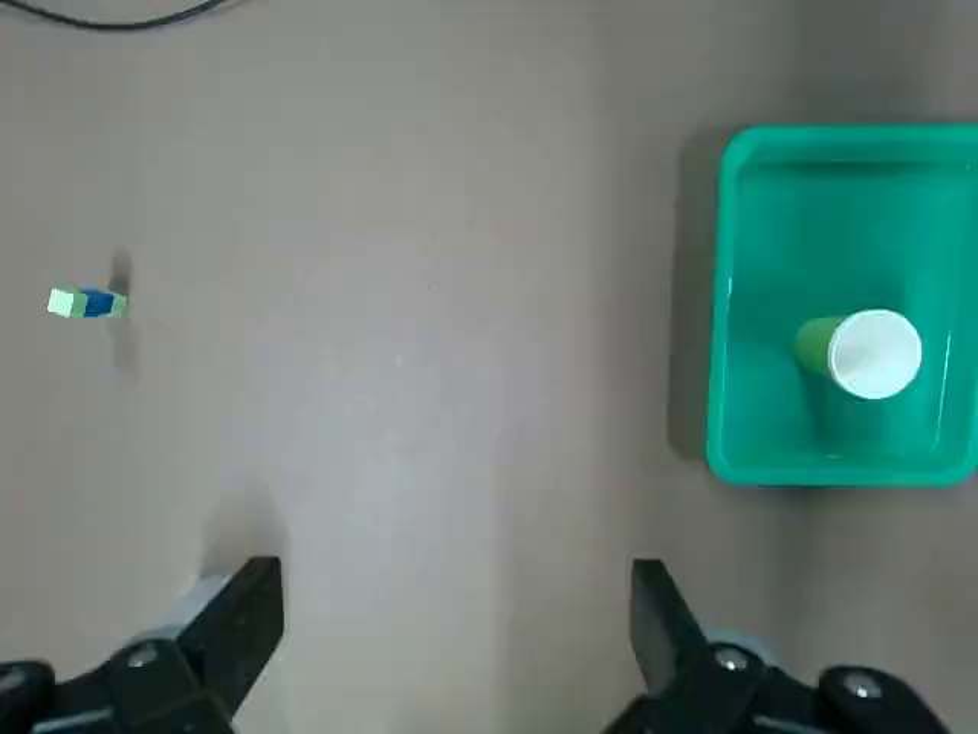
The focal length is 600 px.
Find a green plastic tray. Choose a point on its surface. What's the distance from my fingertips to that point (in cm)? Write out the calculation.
Where the fingertips would meet: pixel (460, 567), depth: about 15.6 cm
Green plastic tray: pixel (844, 220), depth: about 55.9 cm
Ahead = object depth - fingertip depth = 55.9 - 15.6 = 40.3 cm
Right of the fingertips: about 34.3 cm
Down from the fingertips: about -19.8 cm
Total distance = sqrt(ahead^2 + right^2 + down^2) = sqrt(40.3^2 + 34.3^2 + (-19.8)^2) = 56.5 cm
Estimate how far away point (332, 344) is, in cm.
59.5
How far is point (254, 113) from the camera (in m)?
0.57
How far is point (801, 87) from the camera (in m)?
0.54
